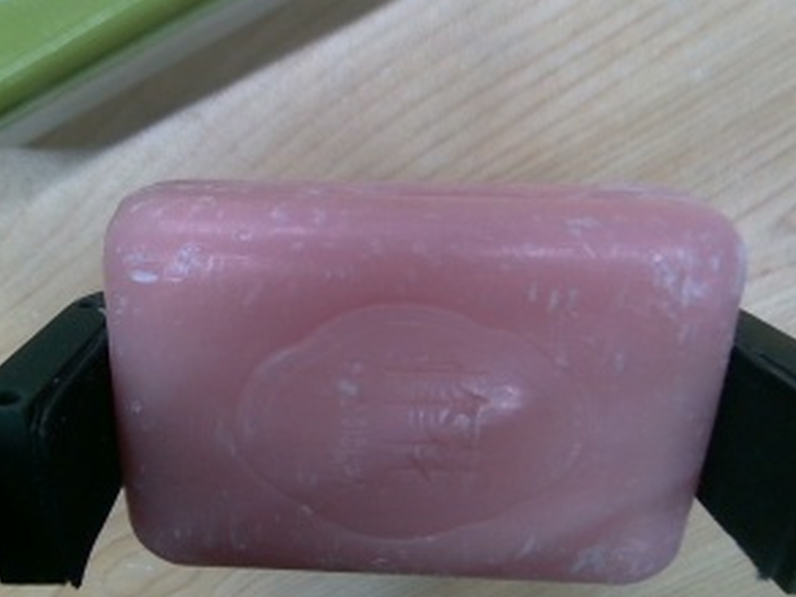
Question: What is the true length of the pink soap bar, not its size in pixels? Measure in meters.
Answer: approx. 0.074 m

